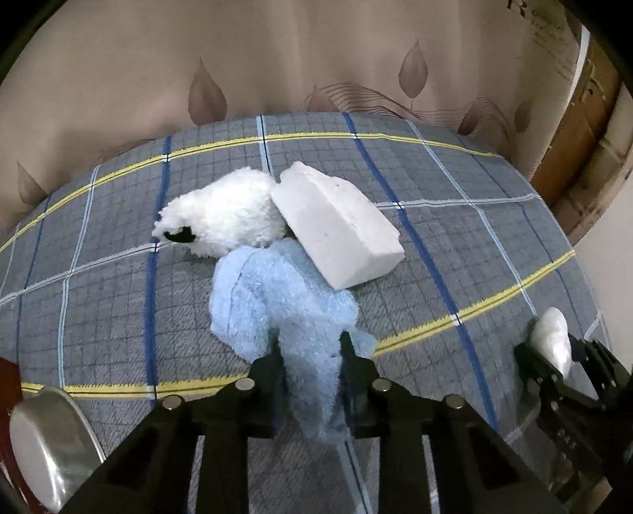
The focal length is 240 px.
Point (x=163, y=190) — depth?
About 18.7 cm.
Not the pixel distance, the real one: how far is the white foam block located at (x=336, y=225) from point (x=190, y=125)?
Looks like 24.0 cm.
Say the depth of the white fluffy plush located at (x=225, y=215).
About 11.9 cm.
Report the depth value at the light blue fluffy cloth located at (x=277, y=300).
Its depth is about 11.5 cm.
